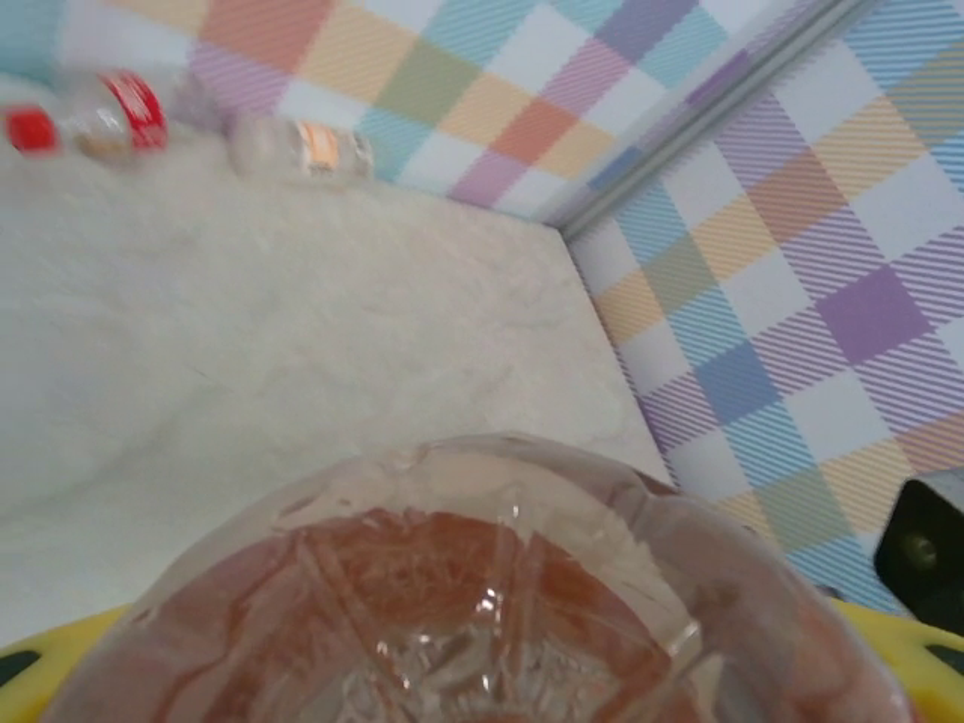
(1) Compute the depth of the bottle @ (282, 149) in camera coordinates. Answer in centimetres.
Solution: roughly 53.7 cm
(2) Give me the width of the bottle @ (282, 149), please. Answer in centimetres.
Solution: roughly 5.4 cm
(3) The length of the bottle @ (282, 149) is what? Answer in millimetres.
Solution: roughly 136 mm
